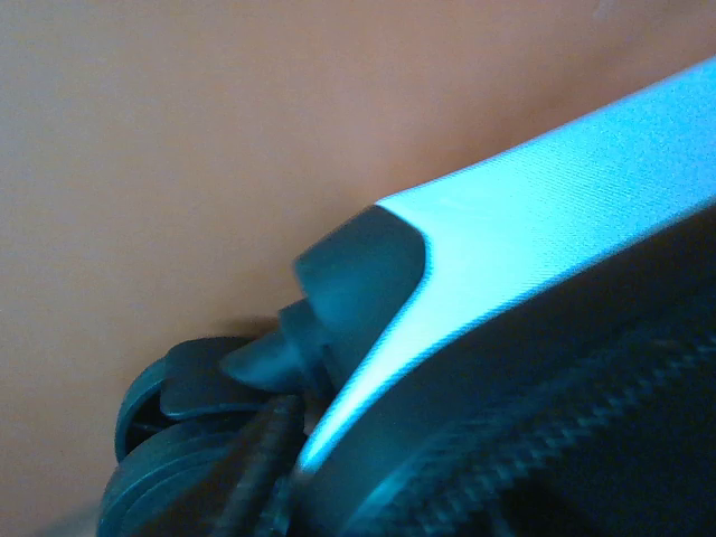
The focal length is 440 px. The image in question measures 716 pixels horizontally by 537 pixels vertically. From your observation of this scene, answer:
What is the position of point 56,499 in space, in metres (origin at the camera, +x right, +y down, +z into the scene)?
(-0.110, 0.085, 0.157)

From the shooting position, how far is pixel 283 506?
0.226 ft

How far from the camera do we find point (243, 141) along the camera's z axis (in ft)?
0.393

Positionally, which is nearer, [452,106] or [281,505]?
[281,505]

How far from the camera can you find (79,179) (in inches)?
4.43

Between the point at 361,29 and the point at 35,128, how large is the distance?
8.6 cm

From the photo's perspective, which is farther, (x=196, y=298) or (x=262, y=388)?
(x=196, y=298)

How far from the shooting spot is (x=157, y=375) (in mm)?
124

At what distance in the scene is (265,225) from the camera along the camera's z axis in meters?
0.132

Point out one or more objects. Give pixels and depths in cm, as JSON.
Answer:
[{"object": "wheel", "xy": [169, 449], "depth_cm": 10.4}]

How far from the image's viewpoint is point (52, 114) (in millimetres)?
105

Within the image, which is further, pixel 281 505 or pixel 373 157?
pixel 373 157

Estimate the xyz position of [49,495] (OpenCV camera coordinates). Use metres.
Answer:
(-0.111, 0.082, 0.155)

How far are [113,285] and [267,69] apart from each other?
76 mm

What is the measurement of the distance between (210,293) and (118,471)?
53 millimetres

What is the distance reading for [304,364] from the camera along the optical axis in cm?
10.8

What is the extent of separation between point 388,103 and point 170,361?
0.317ft

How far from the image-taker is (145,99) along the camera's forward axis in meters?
0.109
